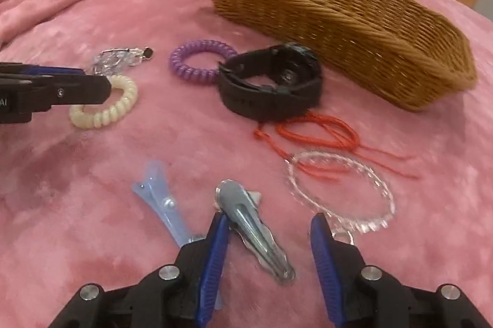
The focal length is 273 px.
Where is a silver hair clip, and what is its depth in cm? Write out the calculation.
Pixel: (255, 227)
Opposite edges: (223, 180), (294, 277)
Span in the image = √((294 − 223)² + (277 − 180)²) = 120 px
Actual span ≈ 5.8 cm
Distance from the camera = focal length × actual span / span in the image = 273 × 5.8 / 120 = 13.2 cm
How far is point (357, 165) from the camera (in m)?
0.16
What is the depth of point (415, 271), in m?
0.13
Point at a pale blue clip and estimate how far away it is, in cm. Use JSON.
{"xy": [160, 196], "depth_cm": 12.9}
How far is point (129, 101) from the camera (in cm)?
16.0
